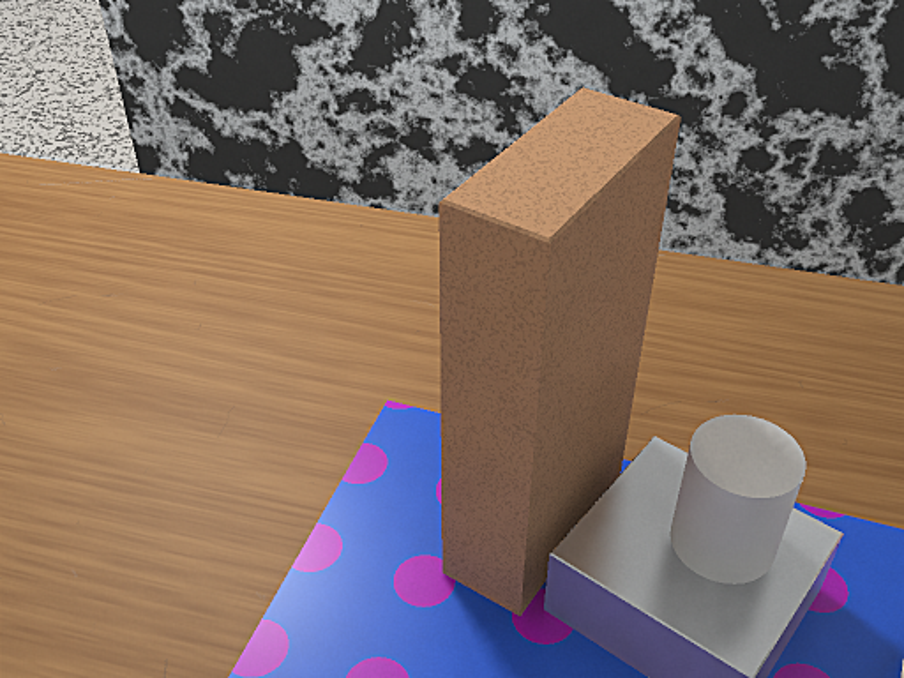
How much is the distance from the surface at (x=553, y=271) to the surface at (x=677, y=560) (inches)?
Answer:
4.5 in
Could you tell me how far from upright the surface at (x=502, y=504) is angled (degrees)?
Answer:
0°
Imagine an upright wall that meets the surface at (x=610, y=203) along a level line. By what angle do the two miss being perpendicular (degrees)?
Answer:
90°
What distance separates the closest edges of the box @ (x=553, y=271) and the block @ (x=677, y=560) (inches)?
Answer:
0.2 in
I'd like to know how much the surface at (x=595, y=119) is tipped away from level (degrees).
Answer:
0°
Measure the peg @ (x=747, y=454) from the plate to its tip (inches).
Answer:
1.5 in
